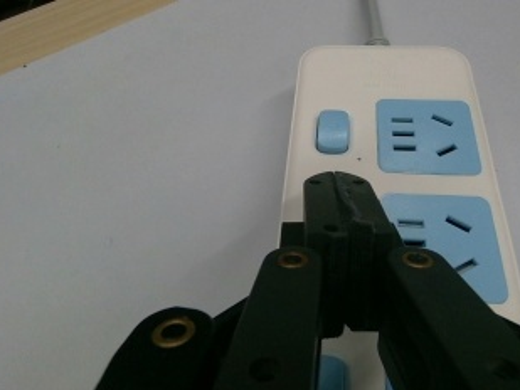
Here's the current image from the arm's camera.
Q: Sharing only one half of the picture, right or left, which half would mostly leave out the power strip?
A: left
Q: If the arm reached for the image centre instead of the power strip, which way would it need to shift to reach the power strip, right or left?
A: right
